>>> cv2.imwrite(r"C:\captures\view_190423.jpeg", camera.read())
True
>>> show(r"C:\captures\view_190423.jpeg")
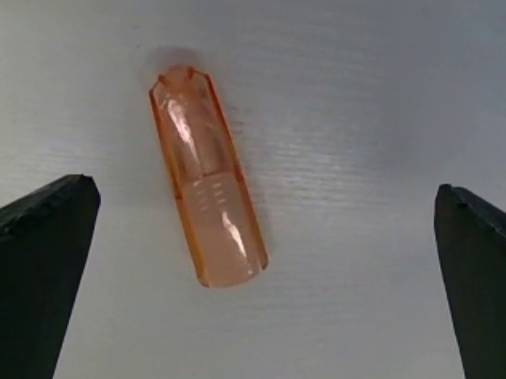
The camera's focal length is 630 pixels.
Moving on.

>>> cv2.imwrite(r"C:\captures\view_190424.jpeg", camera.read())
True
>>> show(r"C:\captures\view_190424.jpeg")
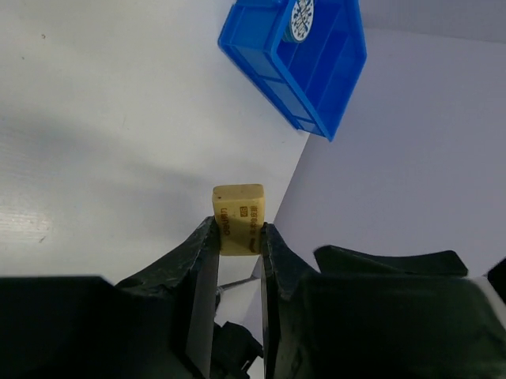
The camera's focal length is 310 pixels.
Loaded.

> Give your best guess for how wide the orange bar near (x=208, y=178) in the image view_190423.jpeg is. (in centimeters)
2.4
